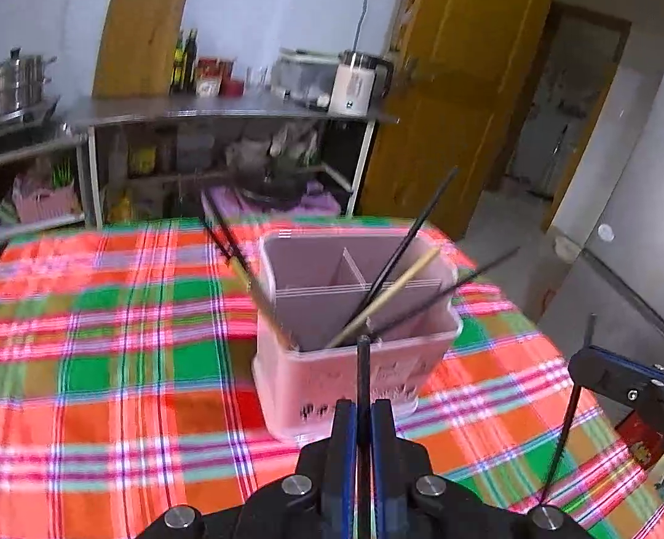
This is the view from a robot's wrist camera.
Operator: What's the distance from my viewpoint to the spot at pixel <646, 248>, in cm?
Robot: 82.6 centimeters
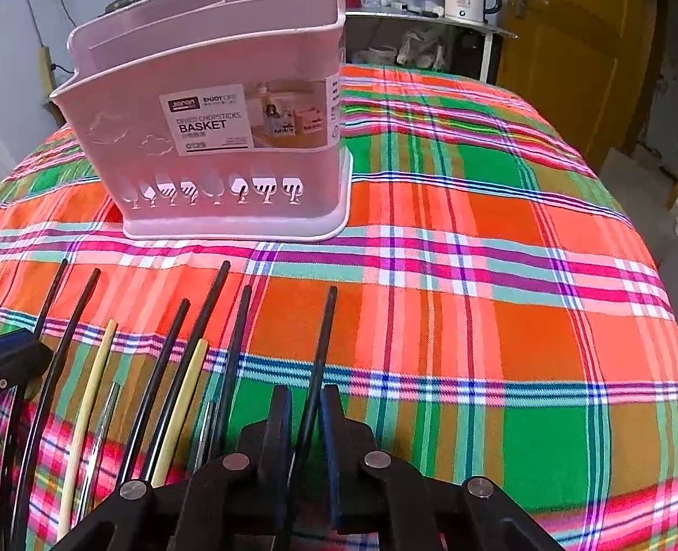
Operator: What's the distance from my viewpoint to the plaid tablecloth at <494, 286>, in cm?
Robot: 15.4 centimeters
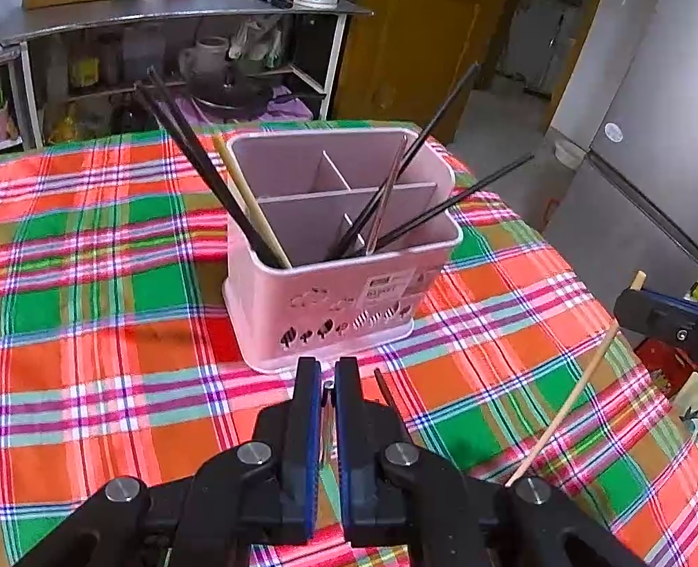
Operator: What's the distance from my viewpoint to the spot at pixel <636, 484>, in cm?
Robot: 28.7 centimeters
